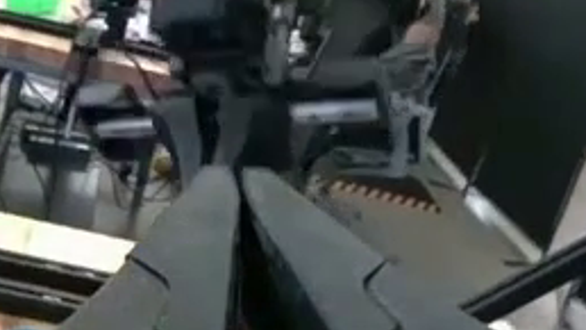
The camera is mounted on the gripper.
depth gap the point at column 582, row 322 vs the point at column 57, row 315	2.56 metres
the point at column 475, row 155 farther than the point at column 241, row 119 by	3.69 metres
lens-to-point at column 512, row 287 distance	0.71 metres
